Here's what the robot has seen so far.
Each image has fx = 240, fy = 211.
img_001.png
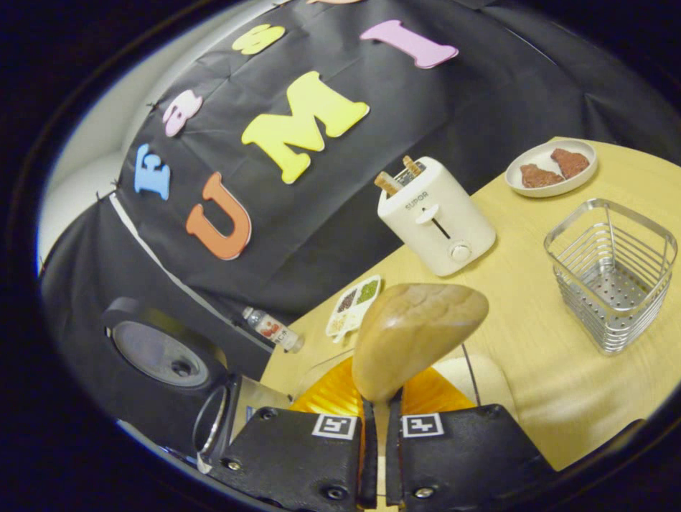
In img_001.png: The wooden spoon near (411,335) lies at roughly seven centimetres from the camera.
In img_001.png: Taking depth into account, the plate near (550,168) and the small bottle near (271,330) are eighty centimetres apart.
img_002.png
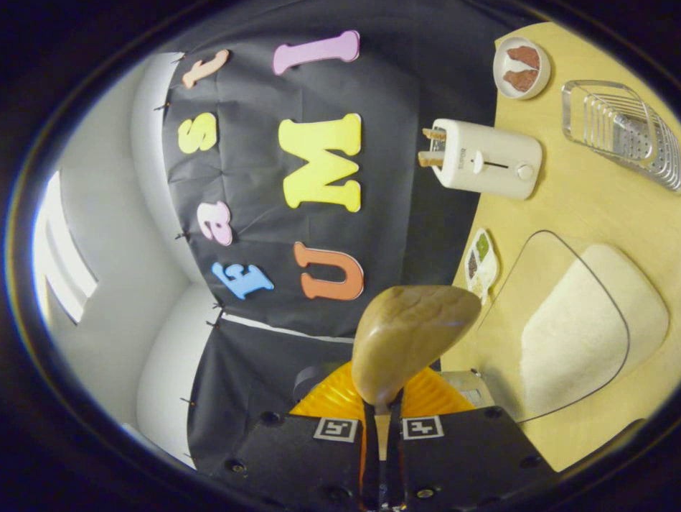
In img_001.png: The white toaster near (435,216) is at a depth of thirty centimetres.
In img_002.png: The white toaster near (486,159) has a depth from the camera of twenty-seven centimetres.
